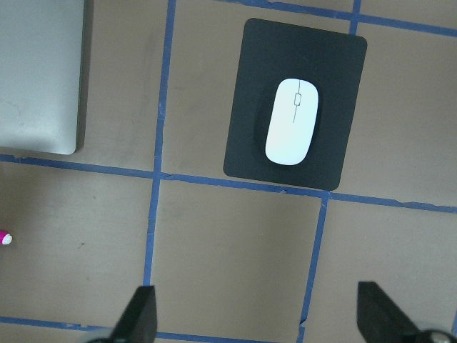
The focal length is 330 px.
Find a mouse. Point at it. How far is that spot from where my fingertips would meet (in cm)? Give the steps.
Where the fingertips would meet: pixel (254, 291), depth ≈ 16.0 cm
Mouse: pixel (293, 121), depth ≈ 43.1 cm
Ahead = object depth - fingertip depth = 43.1 - 16.0 = 27.1 cm
Right of the fingertips ≈ 7.0 cm
Down from the fingertips ≈ -12.2 cm
Distance = sqrt(ahead^2 + right^2 + down^2) = sqrt(27.1^2 + 7.0^2 + (-12.2)^2) = 30.5 cm
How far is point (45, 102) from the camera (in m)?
0.429
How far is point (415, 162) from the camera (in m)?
0.468
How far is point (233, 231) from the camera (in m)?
0.475
